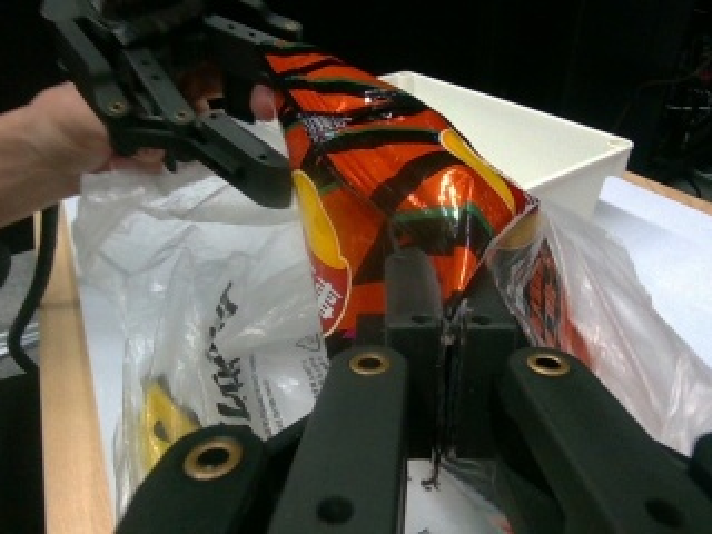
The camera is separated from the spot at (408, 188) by 5 inches.
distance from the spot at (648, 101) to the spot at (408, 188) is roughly 65 inches
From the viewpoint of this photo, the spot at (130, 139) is 7 inches away.
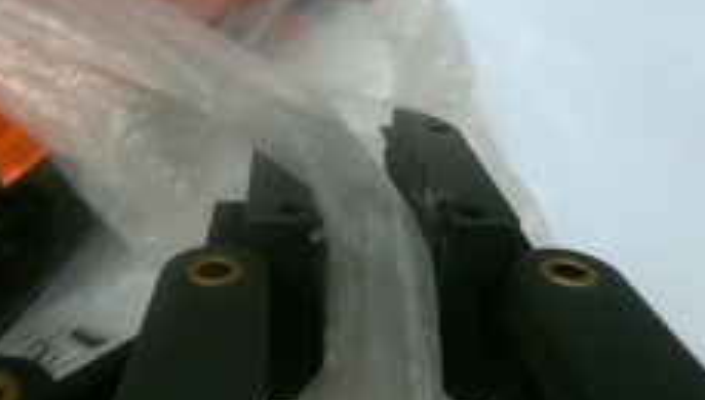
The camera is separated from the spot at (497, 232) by 3 inches.
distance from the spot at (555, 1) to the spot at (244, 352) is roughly 8 inches
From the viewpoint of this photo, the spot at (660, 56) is 9 inches away.
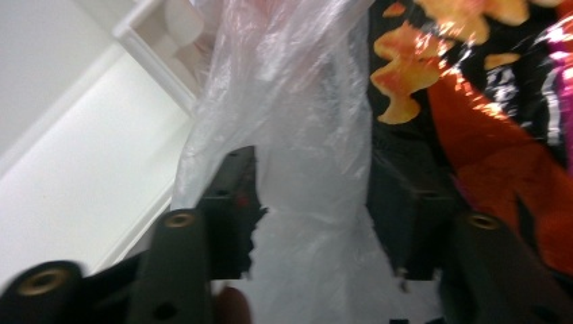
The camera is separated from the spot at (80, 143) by 9 inches.
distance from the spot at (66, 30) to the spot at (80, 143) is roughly 4 inches
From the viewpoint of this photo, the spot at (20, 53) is 9 inches away.
